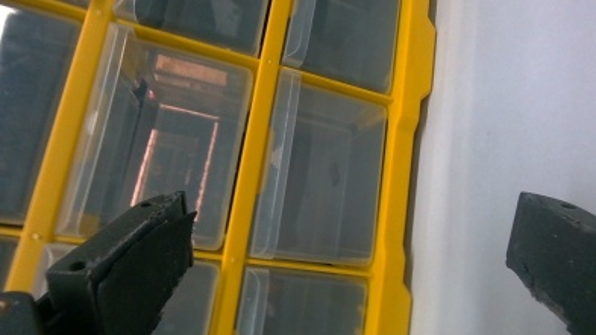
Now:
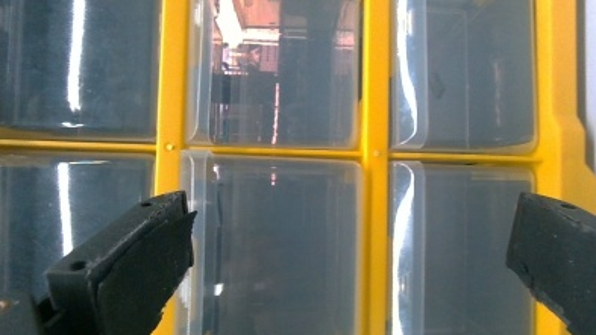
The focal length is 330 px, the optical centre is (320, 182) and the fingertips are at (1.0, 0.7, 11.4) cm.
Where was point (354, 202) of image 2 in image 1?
[207, 300]
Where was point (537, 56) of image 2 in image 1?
[380, 192]
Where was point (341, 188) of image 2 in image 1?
[198, 287]
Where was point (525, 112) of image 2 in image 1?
[366, 235]
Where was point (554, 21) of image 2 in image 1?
[393, 169]
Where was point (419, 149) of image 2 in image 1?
[271, 259]
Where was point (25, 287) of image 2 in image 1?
out of view
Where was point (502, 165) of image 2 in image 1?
[344, 275]
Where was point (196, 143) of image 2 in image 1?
[64, 234]
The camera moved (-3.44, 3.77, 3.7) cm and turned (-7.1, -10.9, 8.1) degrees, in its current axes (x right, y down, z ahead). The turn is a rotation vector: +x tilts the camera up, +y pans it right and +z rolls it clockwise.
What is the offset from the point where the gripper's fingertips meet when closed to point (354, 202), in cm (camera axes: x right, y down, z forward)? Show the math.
Match in image 1: (207, 300)
Lens distortion: small
Corrected for the turn = (207, 300) rotated by (7.1, 10.9, -8.1) degrees = (290, 261)
Parallax in x = 290 - 354 = -64 px
Pixels from centre = 290 - 320 = -30 px
Depth = (focal length * move right - pixels from centre * move ahead) / parallax = (330 * (-3.44) - (-30) * 3.7) / (-64) = (-1135.2 - (-111)) / (-64) = -1024.2 / (-64) = 16.0 cm
Right of the camera = (x - centre x) * depth / focal length = (354 - 320) * 16.0 / 330 = 1.6 cm
Down from the camera = (y - centre y) * depth / focal length = (202 - 182) * 16.0 / 330 = 1.0 cm
Offset = (right, down, depth) - fingertips = (1.6, 1.0, 16.0) - (1.0, 0.7, 11.4) = (0.6, 0.3, 4.6) cm
Would the fingertips close on that exact spot? no
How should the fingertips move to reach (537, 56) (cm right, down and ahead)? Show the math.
Match in image 1: (380, 192)
Lens distortion: small
Corrected for the turn = (380, 192) rotated by (7.1, 10.9, -8.1) degrees = (446, 137)
Parallax in x = 446 - 537 = -91 px
Pixels from centre = 446 - 320 = 126 px
Depth = (focal length * move right - pixels from centre * move ahead) / parallax = (330 * (-3.44) - 126 * 3.7) / (-91) = (-1135.2 - 466.2) / (-91) = -1601.4 / (-91) = 17.6 cm
Right of the camera: about 11.7 cm
Down from the camera: about -6.8 cm
Offset = (right, down, depth) - fingertips = (11.7, -6.8, 17.6) - (1.0, 0.7, 11.4) = (10.7, -7.5, 6.2) cm
Would the fingertips close on that exact spot? no
